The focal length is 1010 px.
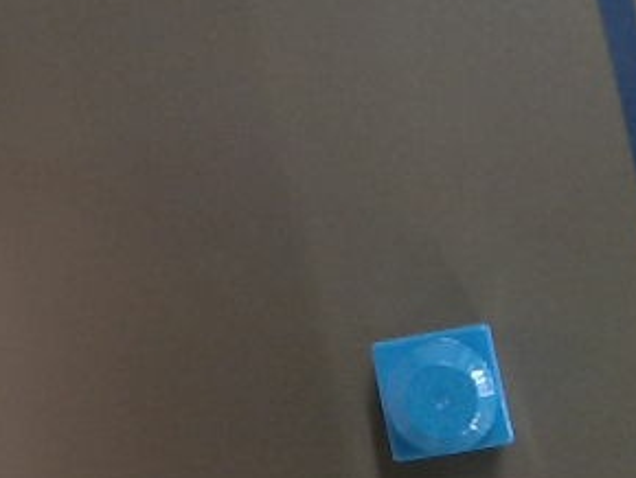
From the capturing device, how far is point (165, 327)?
12.68 inches

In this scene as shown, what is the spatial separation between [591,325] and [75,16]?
0.626 ft

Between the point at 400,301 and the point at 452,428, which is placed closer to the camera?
the point at 452,428

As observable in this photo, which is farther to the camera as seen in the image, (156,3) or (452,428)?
(156,3)

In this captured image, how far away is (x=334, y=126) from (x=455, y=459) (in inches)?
4.21

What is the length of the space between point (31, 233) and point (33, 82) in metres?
0.052

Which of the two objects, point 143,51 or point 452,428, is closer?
point 452,428

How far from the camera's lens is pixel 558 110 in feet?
1.027

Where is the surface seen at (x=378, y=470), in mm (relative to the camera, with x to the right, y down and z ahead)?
(18, 69, 312)

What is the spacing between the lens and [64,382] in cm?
32.5

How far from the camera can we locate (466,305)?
312 millimetres

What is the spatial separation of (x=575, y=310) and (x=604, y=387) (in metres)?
0.023

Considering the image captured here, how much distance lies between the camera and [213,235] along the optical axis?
322 mm

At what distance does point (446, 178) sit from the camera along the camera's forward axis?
0.315m

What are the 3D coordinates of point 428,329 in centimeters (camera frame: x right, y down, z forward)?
(3.3, 2.7, 31.3)

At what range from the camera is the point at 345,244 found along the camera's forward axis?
31.8 cm

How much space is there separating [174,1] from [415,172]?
0.097 metres

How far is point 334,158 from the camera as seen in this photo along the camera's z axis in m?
0.320

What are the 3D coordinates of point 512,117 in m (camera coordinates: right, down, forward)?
(0.058, -0.037, 0.314)

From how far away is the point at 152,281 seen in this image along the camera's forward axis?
0.324 metres

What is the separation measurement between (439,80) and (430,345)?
92 millimetres
